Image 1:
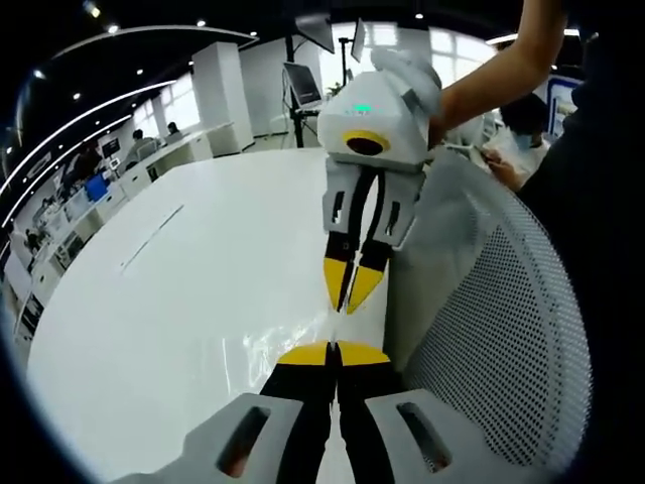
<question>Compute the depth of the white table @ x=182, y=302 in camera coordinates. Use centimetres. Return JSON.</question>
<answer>{"estimate_cm": 27.0}</answer>
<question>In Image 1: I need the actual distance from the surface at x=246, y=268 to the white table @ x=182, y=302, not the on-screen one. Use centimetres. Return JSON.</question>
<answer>{"estimate_cm": 12.5}</answer>
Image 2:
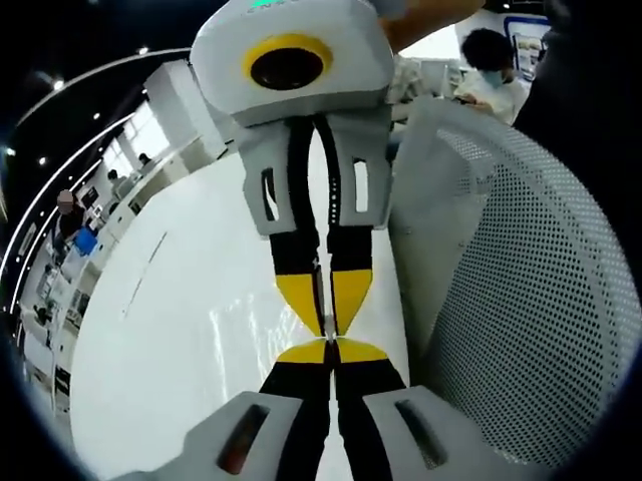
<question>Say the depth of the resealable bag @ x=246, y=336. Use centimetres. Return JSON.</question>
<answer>{"estimate_cm": 22.2}</answer>
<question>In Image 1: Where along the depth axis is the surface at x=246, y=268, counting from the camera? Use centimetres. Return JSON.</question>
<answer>{"estimate_cm": 32.0}</answer>
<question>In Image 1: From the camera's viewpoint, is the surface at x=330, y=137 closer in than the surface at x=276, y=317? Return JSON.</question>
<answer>{"estimate": true}</answer>
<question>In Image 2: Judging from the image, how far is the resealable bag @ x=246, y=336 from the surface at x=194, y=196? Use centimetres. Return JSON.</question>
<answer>{"estimate_cm": 56.5}</answer>
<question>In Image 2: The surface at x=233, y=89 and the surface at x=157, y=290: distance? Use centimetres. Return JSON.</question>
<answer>{"estimate_cm": 44.7}</answer>
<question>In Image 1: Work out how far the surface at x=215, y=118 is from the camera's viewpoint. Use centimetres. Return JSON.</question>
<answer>{"estimate_cm": 355.8}</answer>
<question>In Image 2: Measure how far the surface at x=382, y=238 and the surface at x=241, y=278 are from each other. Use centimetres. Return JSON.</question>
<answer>{"estimate_cm": 20.4}</answer>
